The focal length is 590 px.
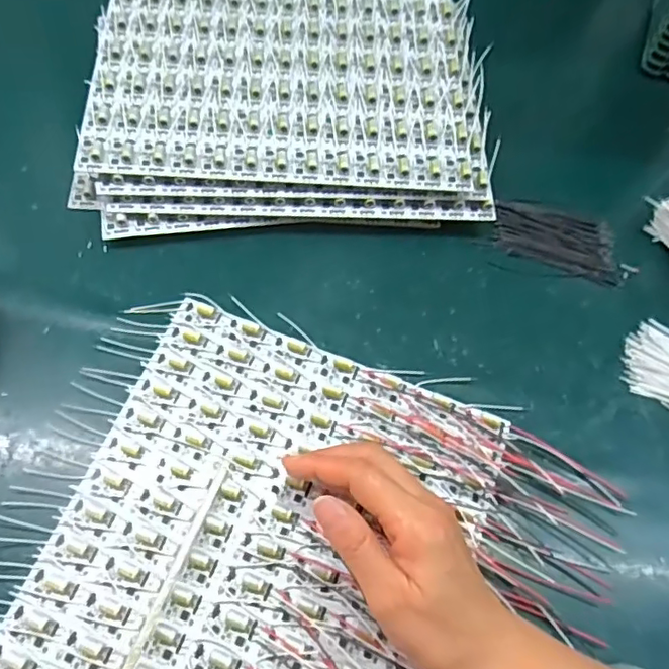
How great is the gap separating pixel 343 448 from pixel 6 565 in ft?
0.703

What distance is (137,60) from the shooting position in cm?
46.7

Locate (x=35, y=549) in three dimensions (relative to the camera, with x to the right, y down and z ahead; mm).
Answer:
(-180, 130, 326)

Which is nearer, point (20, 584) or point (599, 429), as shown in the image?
point (20, 584)

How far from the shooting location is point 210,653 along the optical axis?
1.028 ft

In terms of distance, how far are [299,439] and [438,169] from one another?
0.730 feet

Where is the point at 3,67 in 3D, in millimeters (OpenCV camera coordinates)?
(-308, -247, 537)

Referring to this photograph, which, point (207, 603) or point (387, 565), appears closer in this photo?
point (387, 565)

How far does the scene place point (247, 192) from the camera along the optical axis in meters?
0.439

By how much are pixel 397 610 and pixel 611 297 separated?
30.2 cm

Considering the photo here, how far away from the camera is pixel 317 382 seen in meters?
0.404

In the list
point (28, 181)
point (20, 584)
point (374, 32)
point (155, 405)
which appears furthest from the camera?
point (374, 32)

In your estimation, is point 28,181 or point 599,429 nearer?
point 599,429

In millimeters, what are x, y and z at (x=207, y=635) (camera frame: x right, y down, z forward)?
(-73, 174, 318)

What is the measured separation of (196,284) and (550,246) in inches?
10.70

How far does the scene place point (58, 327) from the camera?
395 millimetres

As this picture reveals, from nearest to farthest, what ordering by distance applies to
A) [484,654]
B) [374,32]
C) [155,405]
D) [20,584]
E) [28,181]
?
[484,654]
[20,584]
[155,405]
[28,181]
[374,32]

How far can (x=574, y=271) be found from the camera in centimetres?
47.1

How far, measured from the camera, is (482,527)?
0.368 m

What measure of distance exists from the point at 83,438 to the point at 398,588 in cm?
21.9

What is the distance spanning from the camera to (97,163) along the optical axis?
420 mm

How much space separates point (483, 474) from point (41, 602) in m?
0.281

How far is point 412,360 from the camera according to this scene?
0.422 m
